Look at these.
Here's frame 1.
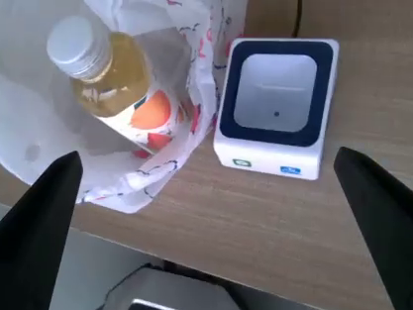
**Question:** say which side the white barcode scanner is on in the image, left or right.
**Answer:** right

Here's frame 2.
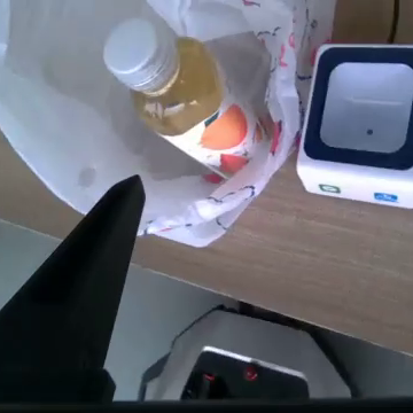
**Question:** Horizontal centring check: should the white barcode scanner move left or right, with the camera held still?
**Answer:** left

